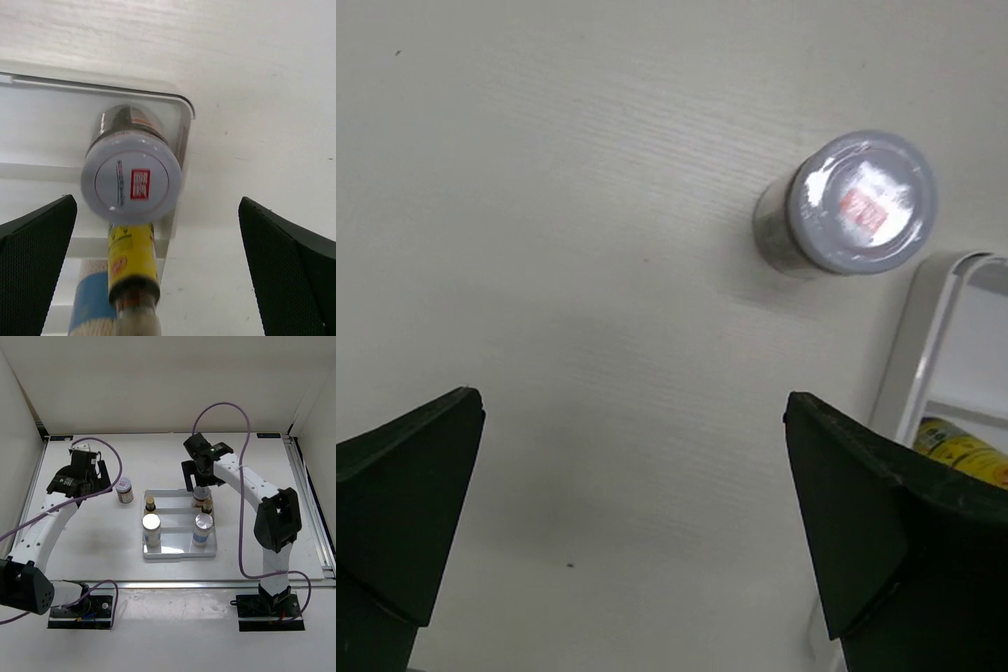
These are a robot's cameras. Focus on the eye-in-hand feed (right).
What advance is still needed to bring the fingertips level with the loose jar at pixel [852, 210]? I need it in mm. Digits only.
110
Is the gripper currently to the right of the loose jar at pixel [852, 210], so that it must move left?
nope
